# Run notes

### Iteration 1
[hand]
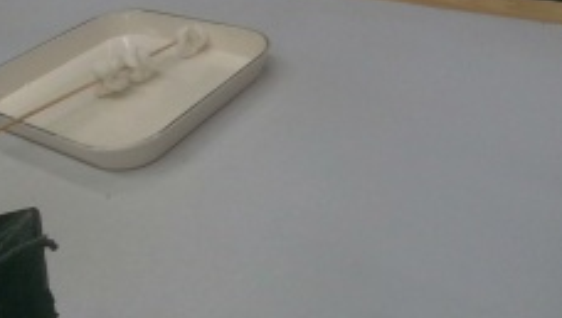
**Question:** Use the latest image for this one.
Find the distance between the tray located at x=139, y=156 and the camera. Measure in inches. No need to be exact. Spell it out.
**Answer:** Eleven inches

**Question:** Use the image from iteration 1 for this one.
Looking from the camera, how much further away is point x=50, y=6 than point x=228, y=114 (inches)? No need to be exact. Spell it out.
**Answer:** Seven inches


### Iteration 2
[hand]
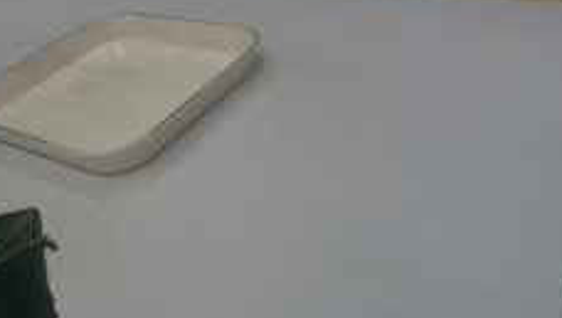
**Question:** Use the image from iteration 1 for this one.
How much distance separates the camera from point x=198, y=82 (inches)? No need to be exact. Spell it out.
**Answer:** Fourteen inches

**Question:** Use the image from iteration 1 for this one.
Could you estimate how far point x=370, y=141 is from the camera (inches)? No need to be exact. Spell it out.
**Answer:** Eleven inches


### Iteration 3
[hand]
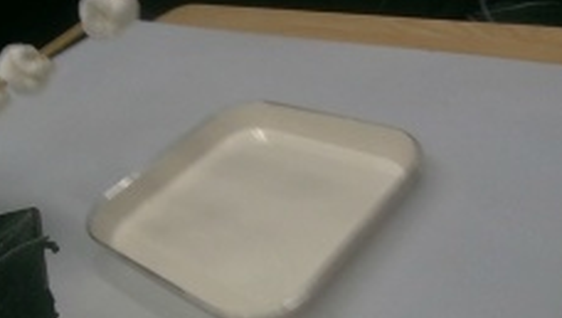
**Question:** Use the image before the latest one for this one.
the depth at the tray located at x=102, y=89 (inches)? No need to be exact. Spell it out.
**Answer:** Fourteen inches

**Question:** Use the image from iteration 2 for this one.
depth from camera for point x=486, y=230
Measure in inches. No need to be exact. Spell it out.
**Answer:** Eight inches


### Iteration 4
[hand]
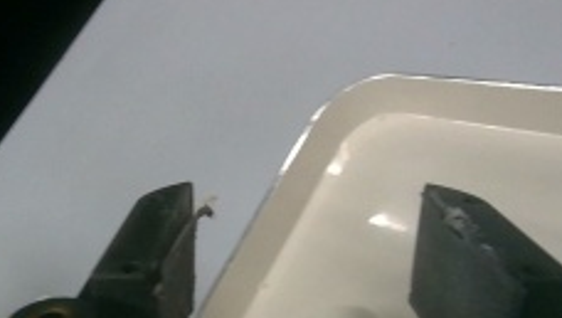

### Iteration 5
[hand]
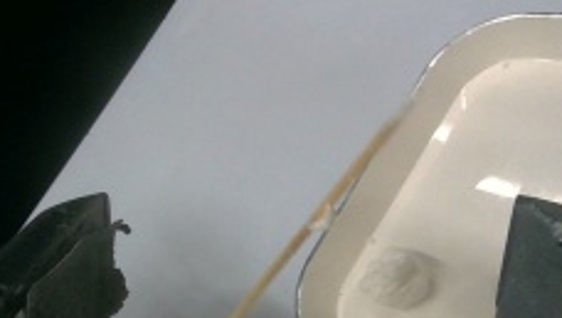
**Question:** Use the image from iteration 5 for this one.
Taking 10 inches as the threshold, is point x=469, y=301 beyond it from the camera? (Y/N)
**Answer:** N

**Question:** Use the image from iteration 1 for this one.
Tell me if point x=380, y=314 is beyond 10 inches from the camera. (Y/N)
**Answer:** N

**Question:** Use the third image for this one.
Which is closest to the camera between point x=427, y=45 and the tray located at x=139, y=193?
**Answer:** The tray located at x=139, y=193

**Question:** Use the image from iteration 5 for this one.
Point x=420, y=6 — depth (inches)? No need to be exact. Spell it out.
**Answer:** Eleven inches

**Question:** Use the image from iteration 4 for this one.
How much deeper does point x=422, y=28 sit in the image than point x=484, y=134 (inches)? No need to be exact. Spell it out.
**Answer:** Two inches

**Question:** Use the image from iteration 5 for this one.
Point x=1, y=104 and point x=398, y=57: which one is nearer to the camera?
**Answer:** Point x=398, y=57

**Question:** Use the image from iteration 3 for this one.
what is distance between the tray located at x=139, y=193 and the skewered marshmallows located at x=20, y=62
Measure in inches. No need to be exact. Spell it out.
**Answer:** Five inches

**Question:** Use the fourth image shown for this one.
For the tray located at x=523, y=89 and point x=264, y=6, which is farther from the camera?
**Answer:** Point x=264, y=6

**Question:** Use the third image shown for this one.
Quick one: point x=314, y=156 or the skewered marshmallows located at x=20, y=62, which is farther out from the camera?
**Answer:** Point x=314, y=156

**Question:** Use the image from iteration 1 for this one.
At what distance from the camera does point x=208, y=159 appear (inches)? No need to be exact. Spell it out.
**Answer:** Eleven inches

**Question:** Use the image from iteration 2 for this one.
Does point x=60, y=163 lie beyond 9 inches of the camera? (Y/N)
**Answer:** Y

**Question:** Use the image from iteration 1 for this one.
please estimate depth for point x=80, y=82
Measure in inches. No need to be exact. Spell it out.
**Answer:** Fourteen inches

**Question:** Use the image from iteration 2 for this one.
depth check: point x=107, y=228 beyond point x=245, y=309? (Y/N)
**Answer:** Y

